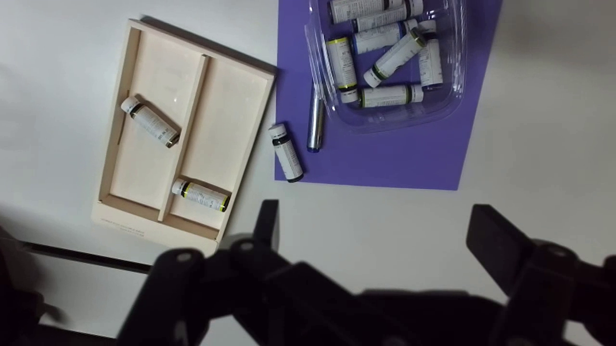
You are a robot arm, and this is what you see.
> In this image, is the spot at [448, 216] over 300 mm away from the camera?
yes
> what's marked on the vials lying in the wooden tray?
They have whitish labels with small printed text.
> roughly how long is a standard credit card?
about 8.6 cm
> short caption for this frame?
Small labelled vials sorted around a workbench
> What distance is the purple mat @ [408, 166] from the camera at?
487 mm
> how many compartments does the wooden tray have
The wooden tray has two compartments.
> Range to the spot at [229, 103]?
460 mm
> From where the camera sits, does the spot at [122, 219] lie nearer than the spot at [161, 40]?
no
